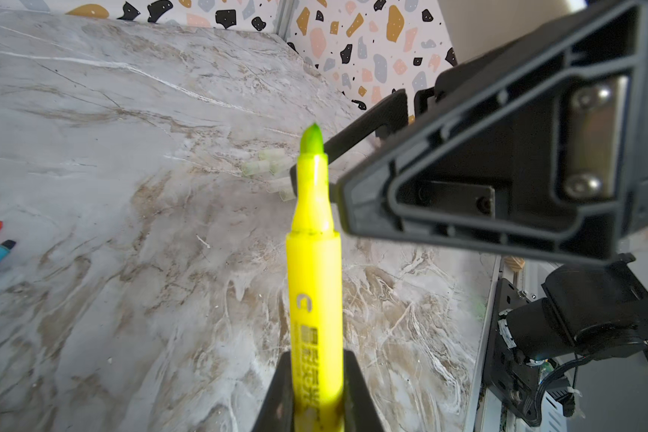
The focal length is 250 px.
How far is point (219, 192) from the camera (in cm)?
29.8
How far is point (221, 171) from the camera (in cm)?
31.9
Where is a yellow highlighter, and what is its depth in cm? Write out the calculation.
Location: (312, 239)
Endpoints: (288, 282), (341, 280)
Apparent span = √((341 - 288)² + (282 - 280)²) = 53 px
Real span ≈ 1.3 cm
Distance = focal length × real span / apparent span = 250 × 1.3 / 53 = 6.1 cm
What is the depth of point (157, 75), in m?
0.37
